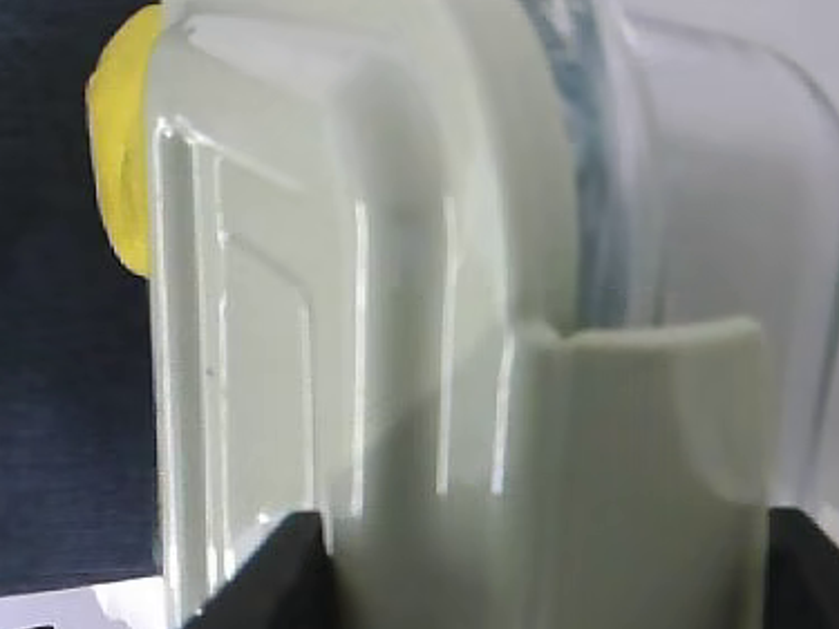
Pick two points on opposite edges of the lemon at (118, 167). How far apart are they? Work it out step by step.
Real span: about 5.4 cm
Edges: (115, 255), (124, 22)
Span in the image = sqrt((124 - 115)^2 + (255 - 22)^2) = 233 px
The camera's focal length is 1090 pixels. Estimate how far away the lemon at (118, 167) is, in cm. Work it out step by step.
Depth = focal length * real span / span in the image = 1090 * 5.4 / 233 = 25.3 cm
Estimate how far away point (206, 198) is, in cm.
14.1
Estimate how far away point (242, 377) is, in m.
0.139
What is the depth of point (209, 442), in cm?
15.3
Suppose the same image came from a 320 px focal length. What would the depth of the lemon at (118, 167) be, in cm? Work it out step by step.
Depth = focal length * real span / span in the image = 320 * 5.4 / 233 = 7.4 cm
